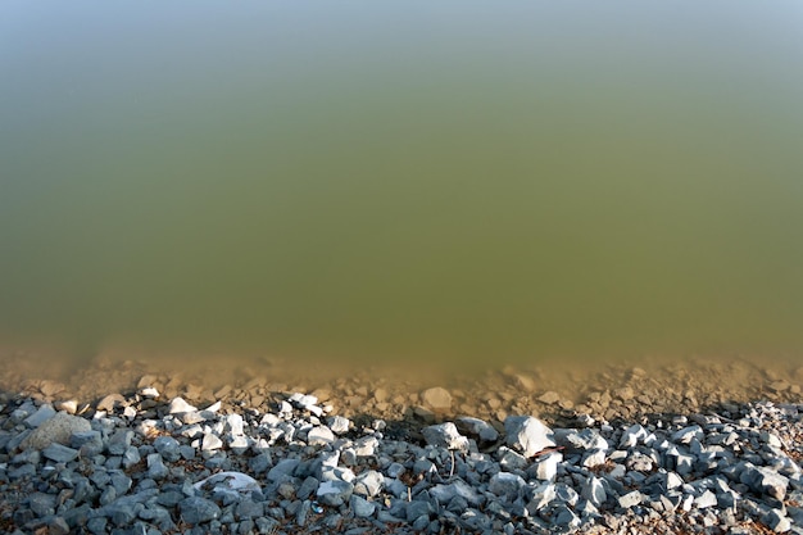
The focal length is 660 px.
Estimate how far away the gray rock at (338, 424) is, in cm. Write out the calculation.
Edges: (327, 425), (350, 425)
True size ~ 13.9 cm
Size in the image = 350 - 327 = 23 px
Depth = focal length * true size / size in the image = 660 * 13.9 / 23 = 398.9 cm
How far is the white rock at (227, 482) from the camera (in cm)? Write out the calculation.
Edges: (193, 484), (261, 487)
True size ~ 32.6 cm
Size in the image = sqrt((261 - 193)**2 + (487 - 484)**2) = 68 px
Depth = focal length * true size / size in the image = 660 * 32.6 / 68 = 316.4 cm
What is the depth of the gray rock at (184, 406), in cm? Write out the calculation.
Edges: (168, 410), (197, 408)
True size ~ 17.3 cm
Size in the image = sqrt((197 - 168)**2 + (410 - 408)**2) = 29 px
Depth = focal length * true size / size in the image = 660 * 17.3 / 29 = 393.7 cm
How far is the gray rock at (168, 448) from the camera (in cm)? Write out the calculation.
Edges: (154, 448), (180, 448)
True size ~ 13.8 cm
Size in the image = 180 - 154 = 26 px
Depth = focal length * true size / size in the image = 660 * 13.8 / 26 = 350.3 cm
